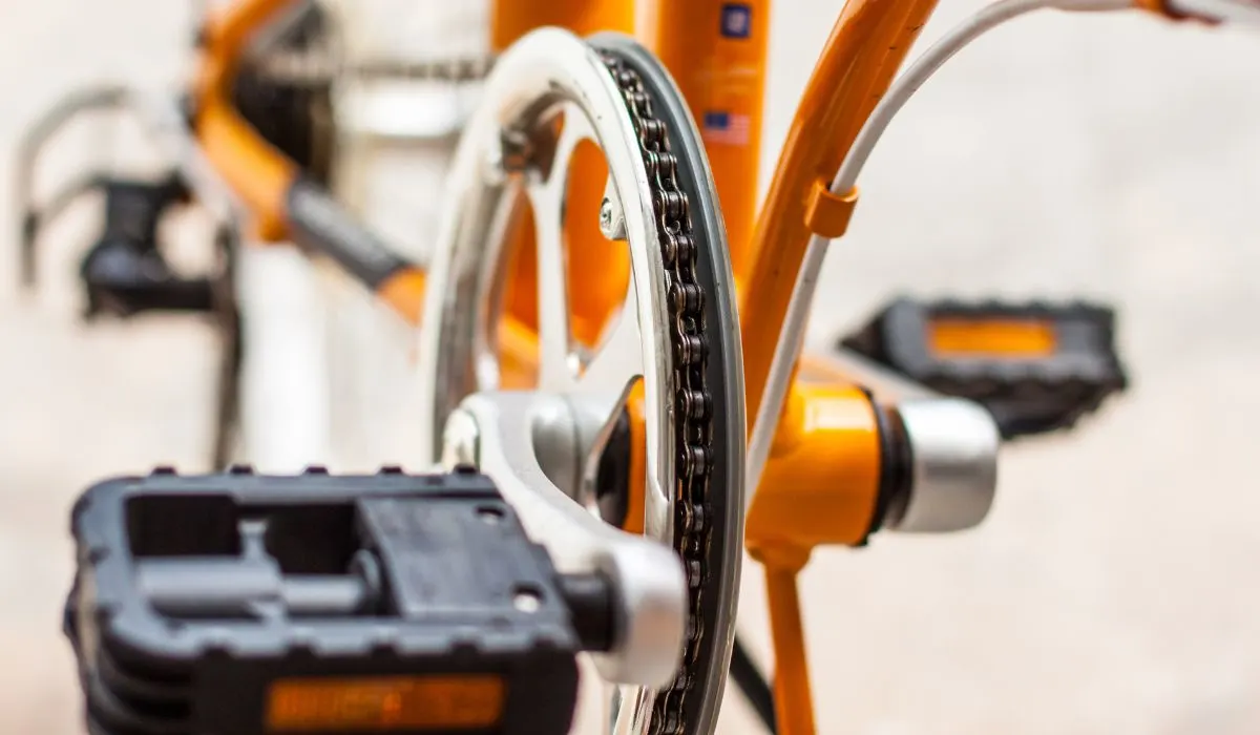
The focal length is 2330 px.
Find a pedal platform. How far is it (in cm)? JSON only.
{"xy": [1003, 357], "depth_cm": 80.9}
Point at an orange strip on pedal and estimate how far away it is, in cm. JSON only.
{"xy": [991, 338], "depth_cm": 81.9}
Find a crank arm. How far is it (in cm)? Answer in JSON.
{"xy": [575, 528], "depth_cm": 53.0}
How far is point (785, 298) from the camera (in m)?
0.596
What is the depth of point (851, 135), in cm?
58.2
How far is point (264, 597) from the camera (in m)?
0.503
